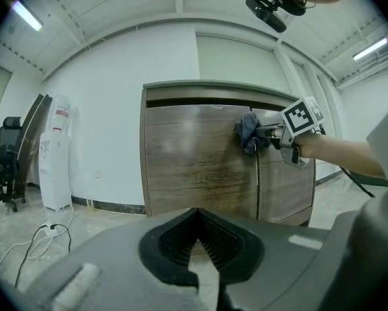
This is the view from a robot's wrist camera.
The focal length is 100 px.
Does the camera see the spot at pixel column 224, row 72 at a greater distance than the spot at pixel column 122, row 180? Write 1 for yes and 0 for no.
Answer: 1
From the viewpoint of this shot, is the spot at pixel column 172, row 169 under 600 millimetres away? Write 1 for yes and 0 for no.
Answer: 1
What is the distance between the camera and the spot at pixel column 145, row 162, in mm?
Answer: 297
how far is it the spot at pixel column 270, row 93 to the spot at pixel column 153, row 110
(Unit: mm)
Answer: 462
